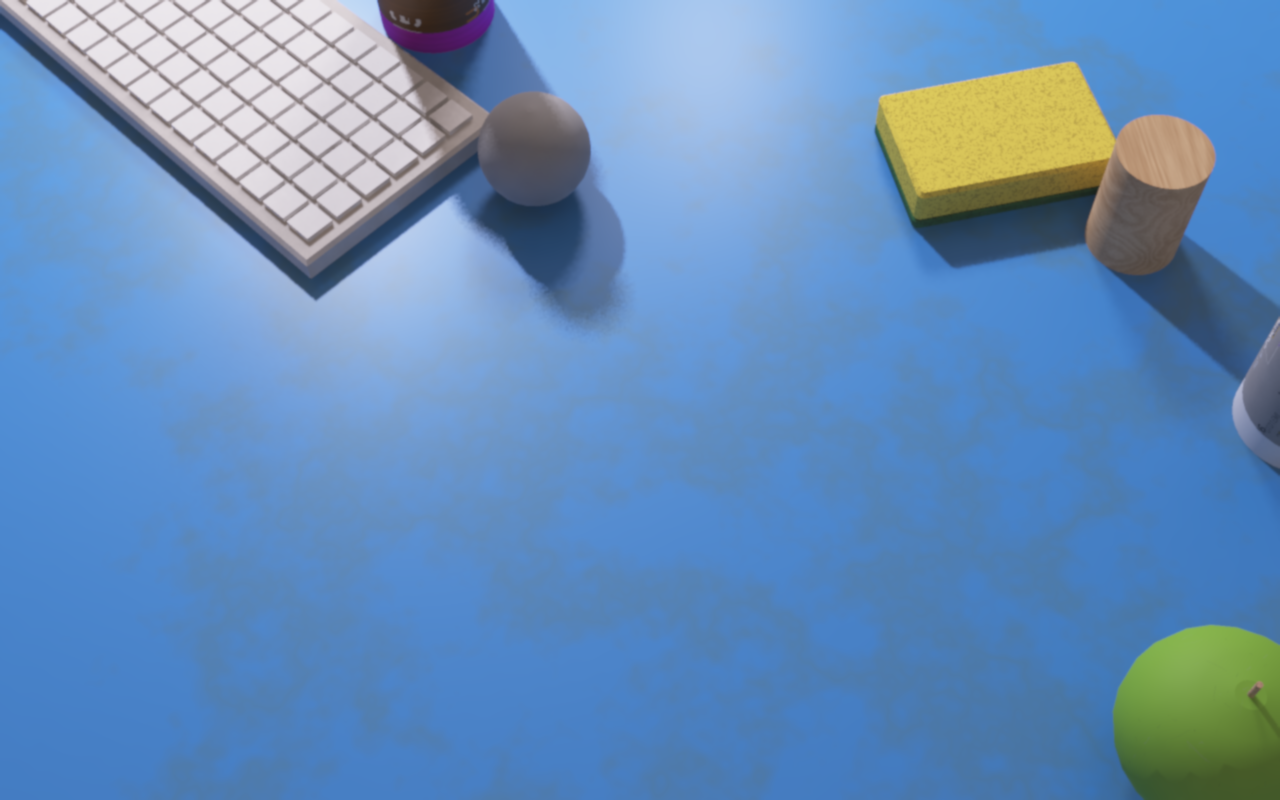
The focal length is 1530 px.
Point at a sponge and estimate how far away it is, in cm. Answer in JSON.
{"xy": [994, 144], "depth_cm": 76.5}
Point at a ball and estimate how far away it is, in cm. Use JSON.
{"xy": [534, 148], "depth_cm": 73.9}
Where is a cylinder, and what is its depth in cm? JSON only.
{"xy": [1148, 194], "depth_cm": 70.4}
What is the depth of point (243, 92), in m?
0.808
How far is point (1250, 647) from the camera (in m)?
0.575
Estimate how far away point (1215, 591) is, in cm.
66.2
